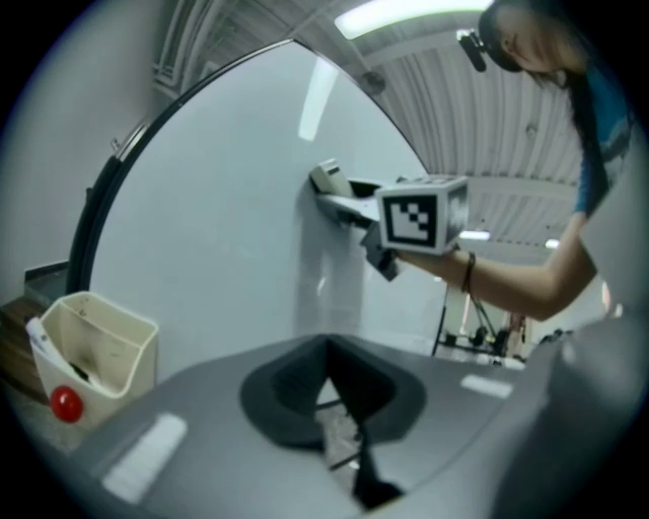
Between the spot at <453, 297> and the spot at <227, 179>, what's closest to the camera?
spot at <227, 179>
Between the spot at <247, 143> and the spot at <387, 156>, what's closest to the camera?
spot at <247, 143>
Between the spot at <185, 267> and the spot at <244, 311>, what's closest to the camera?
spot at <185, 267>
Depth of the spot at <281, 194> from the viewer? Report lengths in inches. A rough figure will do.
9
distance the spot at <387, 156> and the spot at <247, 143>
Report lengths in inches. A rough figure will do.
15
